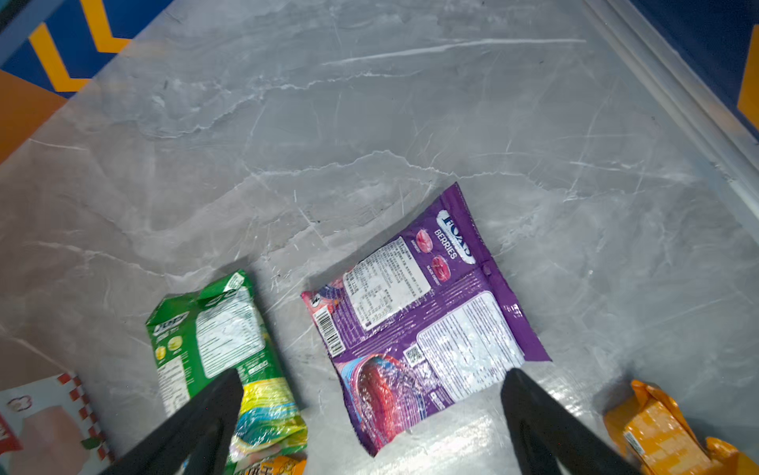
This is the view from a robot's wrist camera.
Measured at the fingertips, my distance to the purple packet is 11.2 centimeters.
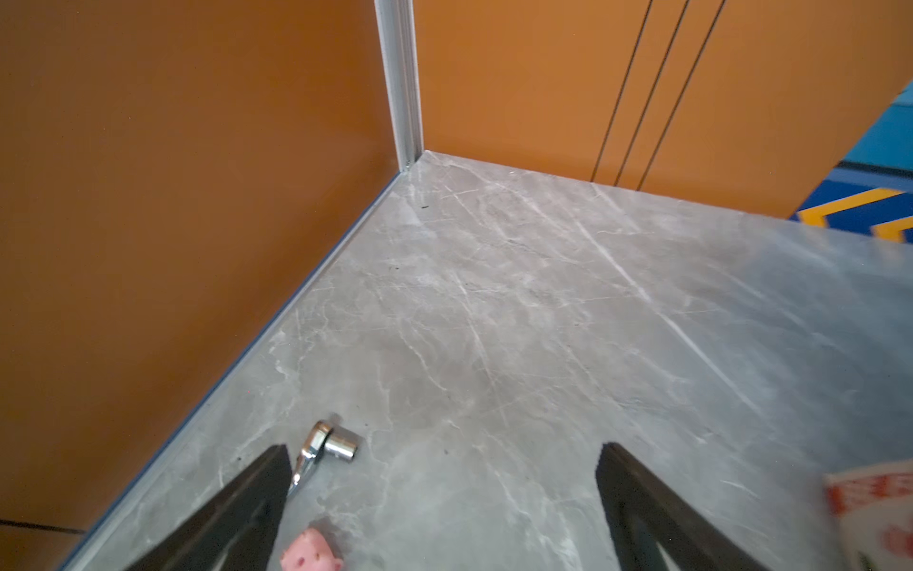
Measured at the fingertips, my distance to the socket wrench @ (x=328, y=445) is 22.2 centimeters.
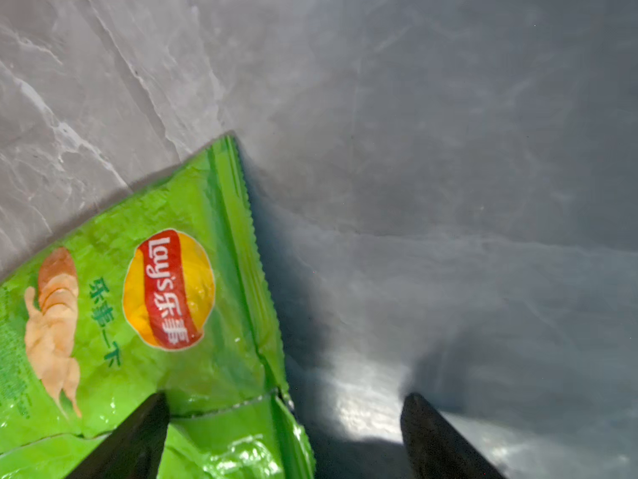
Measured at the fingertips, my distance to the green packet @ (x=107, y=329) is 7.1 centimeters.
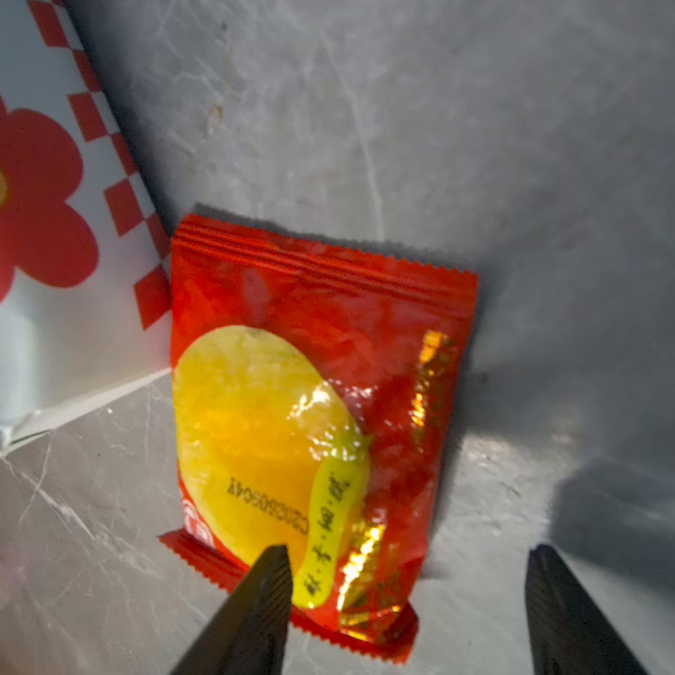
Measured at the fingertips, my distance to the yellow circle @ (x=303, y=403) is 3.9 centimeters.
